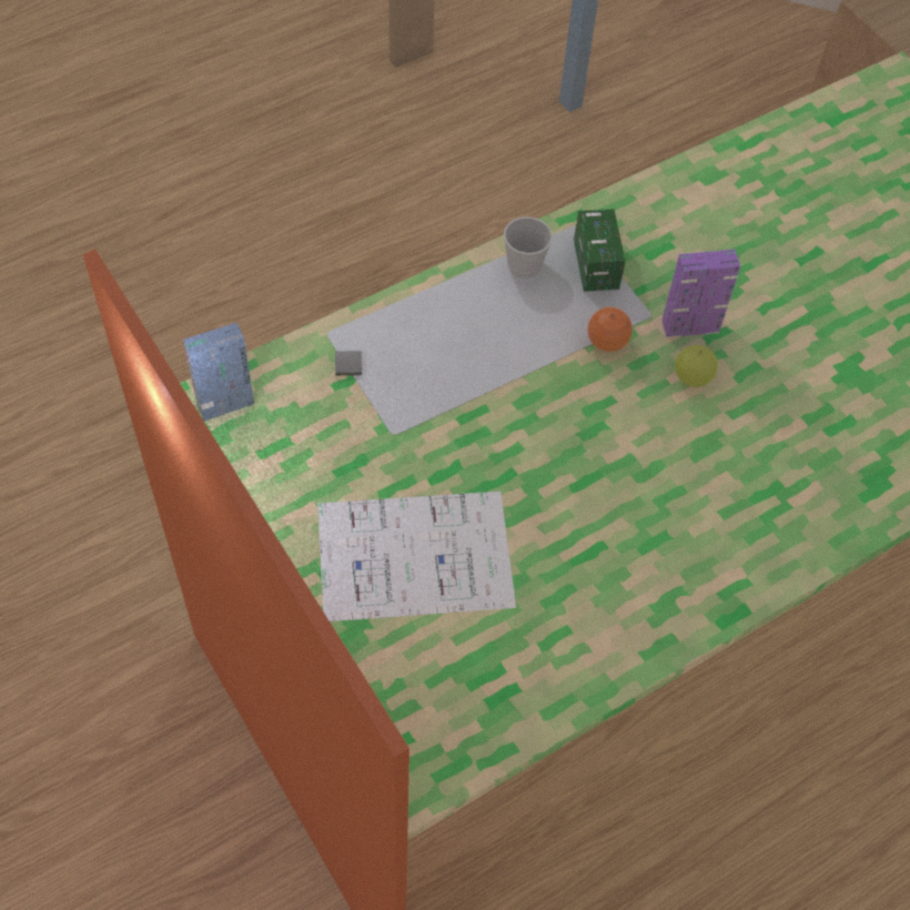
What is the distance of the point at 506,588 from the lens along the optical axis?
2.162 meters

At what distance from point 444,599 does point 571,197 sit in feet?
6.499

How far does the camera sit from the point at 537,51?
4.165 meters

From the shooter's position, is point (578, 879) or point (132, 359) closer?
point (132, 359)

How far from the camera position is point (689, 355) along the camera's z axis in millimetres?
2336

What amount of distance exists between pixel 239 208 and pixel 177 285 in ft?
1.003

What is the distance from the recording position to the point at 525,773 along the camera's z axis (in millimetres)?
2969

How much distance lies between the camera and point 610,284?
2.470 meters

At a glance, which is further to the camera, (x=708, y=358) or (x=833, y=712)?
(x=833, y=712)

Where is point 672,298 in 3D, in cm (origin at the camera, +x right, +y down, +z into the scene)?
(37.2, -26.8, 236.6)

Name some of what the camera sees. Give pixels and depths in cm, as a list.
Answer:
- cup (527, 246): 250.8 cm

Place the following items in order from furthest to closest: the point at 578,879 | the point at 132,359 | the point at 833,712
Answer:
the point at 833,712 > the point at 578,879 > the point at 132,359

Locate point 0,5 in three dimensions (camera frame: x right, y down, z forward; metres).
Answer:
(-1.375, -1.358, 4.187)

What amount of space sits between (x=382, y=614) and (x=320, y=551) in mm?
147

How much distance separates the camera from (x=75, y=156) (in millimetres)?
3871

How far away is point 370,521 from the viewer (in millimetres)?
2216

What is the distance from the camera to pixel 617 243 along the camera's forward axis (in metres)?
2.439

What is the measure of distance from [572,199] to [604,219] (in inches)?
55.73
